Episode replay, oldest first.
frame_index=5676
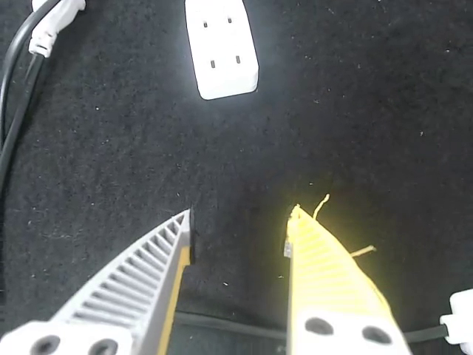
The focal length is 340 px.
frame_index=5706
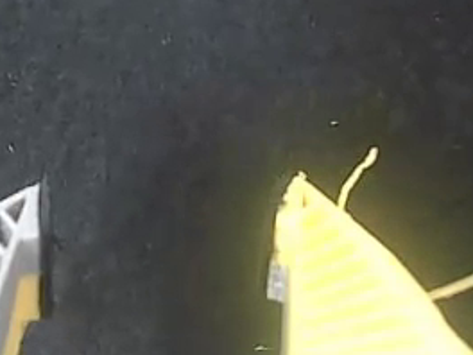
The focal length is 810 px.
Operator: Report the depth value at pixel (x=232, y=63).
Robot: Roughly 0.168 m from the viewpoint.
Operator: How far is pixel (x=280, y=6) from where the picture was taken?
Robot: Somewhere near 0.171 m.
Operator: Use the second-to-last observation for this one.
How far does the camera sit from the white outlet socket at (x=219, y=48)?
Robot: The camera is 0.156 m from the white outlet socket at (x=219, y=48).
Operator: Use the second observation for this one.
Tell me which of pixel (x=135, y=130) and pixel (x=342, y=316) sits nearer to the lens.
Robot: I'd say pixel (x=342, y=316).
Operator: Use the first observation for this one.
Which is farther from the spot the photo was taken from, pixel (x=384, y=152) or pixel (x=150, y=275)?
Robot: The more distant is pixel (x=384, y=152).
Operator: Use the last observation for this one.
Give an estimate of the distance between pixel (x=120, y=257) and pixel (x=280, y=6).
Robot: Roughly 0.061 m.
